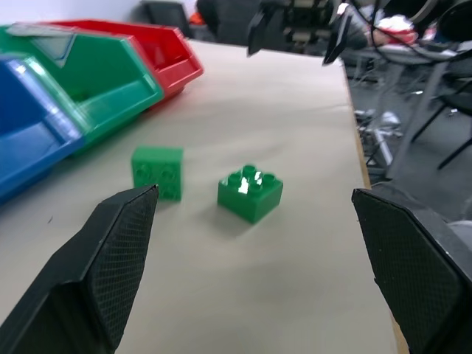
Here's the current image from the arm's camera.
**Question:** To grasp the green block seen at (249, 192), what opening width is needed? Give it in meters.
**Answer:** 0.040 meters

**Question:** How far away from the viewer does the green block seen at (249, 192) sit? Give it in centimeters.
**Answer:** It's roughly 18.3 centimeters from the lens.

